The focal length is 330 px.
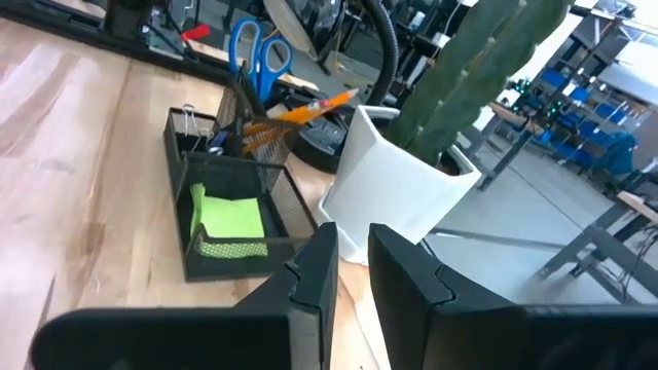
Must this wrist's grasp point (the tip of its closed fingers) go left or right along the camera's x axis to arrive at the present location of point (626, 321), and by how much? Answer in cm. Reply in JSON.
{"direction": "right", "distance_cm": 2.1}

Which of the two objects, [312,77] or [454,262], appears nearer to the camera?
[454,262]

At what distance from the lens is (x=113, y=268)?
23.7cm

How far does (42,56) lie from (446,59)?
46.6 cm

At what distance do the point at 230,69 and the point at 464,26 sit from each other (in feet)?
0.781

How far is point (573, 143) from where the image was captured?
4.667 meters

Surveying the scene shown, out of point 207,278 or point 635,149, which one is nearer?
point 207,278

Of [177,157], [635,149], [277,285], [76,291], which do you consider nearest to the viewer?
[277,285]

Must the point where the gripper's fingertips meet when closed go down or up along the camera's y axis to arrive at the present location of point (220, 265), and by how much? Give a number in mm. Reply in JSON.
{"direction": "down", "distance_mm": 49}

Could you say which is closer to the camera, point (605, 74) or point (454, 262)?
point (454, 262)

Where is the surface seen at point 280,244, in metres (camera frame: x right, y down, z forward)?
(-0.037, 0.049, 0.266)

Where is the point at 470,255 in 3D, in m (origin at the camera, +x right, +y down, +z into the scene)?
(0.994, 0.506, 2.308)

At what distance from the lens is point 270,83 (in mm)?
379

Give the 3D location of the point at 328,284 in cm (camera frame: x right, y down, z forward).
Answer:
(0.0, 2.1, 6.8)

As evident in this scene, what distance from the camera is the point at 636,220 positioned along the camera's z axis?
237.0 cm

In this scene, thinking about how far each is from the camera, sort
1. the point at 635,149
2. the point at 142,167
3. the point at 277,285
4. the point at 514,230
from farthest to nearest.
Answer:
1. the point at 635,149
2. the point at 514,230
3. the point at 142,167
4. the point at 277,285

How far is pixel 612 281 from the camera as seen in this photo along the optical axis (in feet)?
7.820

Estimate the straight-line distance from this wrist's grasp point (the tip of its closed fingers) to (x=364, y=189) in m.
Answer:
0.216

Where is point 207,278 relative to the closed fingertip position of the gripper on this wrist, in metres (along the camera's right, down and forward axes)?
(-0.105, 0.056, 0.151)

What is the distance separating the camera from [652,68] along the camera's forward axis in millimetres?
4076

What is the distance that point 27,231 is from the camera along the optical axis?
22.9 cm

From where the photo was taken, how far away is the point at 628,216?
2.346 meters

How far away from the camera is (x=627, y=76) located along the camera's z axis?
423.5 cm

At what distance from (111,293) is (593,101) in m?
5.852

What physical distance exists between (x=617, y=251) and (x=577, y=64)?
326.4cm

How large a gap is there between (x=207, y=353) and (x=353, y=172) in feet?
0.974

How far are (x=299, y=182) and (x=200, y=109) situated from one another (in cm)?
18.0
